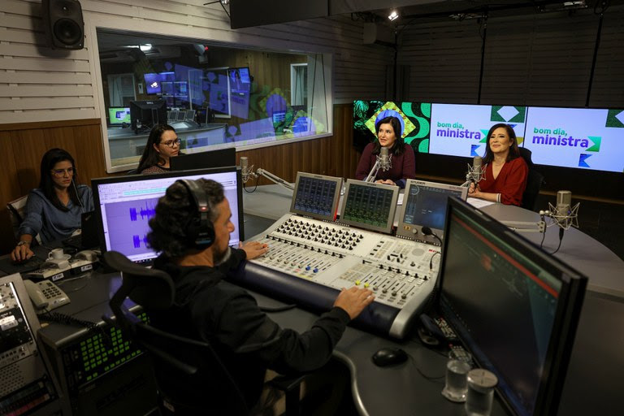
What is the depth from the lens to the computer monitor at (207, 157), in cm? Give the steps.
Edge pixels: (170, 164), (236, 156)
True span across the view ≈ 37.4 cm
Apparent span = sqrt((236 - 170)^2 + (164 - 156)^2) = 66 px
Focal length ≈ 420 px
Depth = focal length * true span / apparent span = 420 * 37.4 / 66 = 238.0 cm
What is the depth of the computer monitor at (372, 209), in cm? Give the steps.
Edge pixels: (342, 201), (395, 211)
True span across the view ≈ 25.6 cm
Apparent span = sqrt((395 - 342)^2 + (211 - 201)^2) = 54 px
Depth = focal length * true span / apparent span = 420 * 25.6 / 54 = 199.1 cm
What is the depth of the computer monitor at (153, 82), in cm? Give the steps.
Edge pixels: (152, 72), (152, 94)
True span across the view ≈ 24.0 cm
Apparent span = 94 - 72 = 22 px
Depth = focal length * true span / apparent span = 420 * 24.0 / 22 = 458.2 cm
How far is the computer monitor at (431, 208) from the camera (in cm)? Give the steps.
Edge pixels: (437, 182), (425, 243)
True span across the view ≈ 27.3 cm
Apparent span = sqrt((437 - 425)^2 + (243 - 182)^2) = 62 px
Depth = focal length * true span / apparent span = 420 * 27.3 / 62 = 184.9 cm
